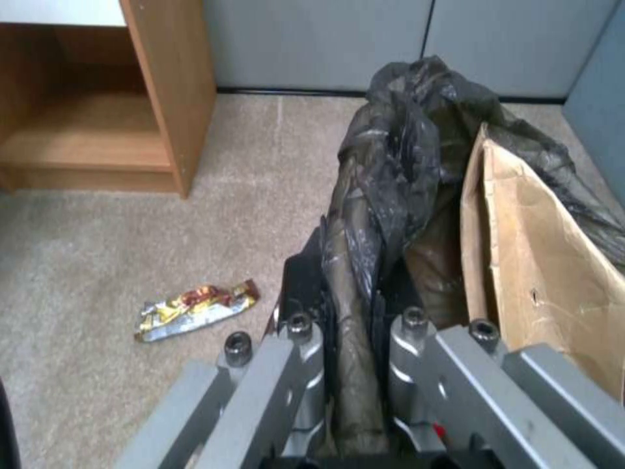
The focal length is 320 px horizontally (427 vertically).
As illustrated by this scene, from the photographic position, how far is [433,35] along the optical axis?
765 mm

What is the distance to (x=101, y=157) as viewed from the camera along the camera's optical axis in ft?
2.133

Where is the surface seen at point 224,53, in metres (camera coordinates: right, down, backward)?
(-0.218, -0.356, -0.812)

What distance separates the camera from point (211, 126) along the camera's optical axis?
2.671ft

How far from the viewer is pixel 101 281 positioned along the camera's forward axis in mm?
588

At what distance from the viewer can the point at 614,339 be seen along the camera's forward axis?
0.465ft

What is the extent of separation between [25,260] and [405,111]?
29.71 inches

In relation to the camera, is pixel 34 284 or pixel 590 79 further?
pixel 590 79

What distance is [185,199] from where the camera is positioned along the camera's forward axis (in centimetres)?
69.0

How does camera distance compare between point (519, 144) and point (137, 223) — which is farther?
point (137, 223)

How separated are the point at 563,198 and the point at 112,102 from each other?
2.829ft

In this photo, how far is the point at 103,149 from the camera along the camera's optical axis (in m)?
0.664

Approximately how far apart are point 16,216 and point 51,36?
36.0cm

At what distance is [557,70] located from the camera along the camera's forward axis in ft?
2.601

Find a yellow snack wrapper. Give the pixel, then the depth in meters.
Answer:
[195, 309], 0.531 meters

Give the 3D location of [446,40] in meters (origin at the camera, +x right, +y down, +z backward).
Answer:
(0.336, -0.364, -0.769)

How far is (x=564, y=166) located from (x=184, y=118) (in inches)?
25.79

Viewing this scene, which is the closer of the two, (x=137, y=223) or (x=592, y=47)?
(x=137, y=223)
